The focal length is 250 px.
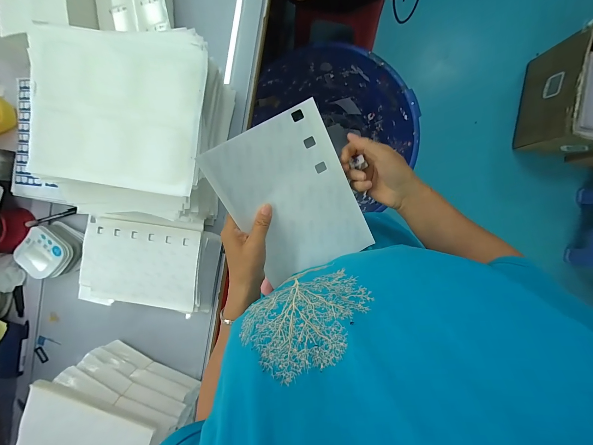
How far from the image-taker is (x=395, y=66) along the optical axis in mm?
1334

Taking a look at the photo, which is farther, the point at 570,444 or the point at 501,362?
the point at 501,362

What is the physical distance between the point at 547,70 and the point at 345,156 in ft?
4.506

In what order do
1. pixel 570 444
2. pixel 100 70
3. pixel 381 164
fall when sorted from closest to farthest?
pixel 570 444 < pixel 381 164 < pixel 100 70

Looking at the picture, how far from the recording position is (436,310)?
0.206m

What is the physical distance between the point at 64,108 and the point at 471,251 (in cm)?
61.6

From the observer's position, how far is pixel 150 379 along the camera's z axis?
51.8 cm

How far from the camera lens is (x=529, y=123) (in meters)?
1.147

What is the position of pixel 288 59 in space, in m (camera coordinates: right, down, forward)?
(-0.023, -0.470, 0.726)

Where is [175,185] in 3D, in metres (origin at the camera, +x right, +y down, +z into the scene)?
(-0.185, -0.057, 0.383)

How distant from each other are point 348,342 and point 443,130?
1473mm

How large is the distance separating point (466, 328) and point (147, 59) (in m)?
0.526

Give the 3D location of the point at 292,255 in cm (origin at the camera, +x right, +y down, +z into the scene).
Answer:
(-0.6, 4.9, 36.7)

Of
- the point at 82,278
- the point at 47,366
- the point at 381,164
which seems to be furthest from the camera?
the point at 47,366

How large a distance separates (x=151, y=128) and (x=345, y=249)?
356 mm

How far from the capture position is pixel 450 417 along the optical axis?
0.155 m

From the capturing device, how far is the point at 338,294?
0.256 m

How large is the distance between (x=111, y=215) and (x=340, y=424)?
540 mm

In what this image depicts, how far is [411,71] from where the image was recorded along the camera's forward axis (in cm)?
132.3

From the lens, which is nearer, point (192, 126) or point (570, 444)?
point (570, 444)

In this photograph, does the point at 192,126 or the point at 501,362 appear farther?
the point at 192,126

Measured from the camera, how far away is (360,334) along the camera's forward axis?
0.693ft

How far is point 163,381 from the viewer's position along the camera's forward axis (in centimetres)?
52.7
